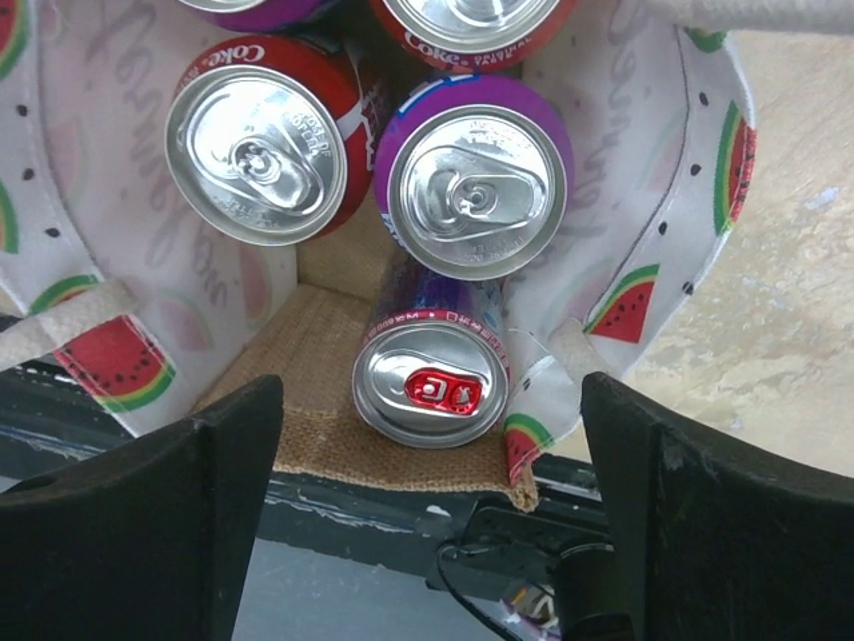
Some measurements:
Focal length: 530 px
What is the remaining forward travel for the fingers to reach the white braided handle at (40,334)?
Around 1.4 cm forward.
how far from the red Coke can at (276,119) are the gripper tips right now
8.7 cm in a straight line.
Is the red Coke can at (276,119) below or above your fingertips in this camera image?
The red Coke can at (276,119) appears above the fingertips in the camera image.
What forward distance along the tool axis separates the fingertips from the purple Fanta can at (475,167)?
I'd say 5.1 cm.
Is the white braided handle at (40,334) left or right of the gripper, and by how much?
Around 11.7 cm left.
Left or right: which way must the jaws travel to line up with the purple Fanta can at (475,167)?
That's right.
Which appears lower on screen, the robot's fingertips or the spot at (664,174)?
In the picture, the robot's fingertips appear lower than the spot at (664,174).
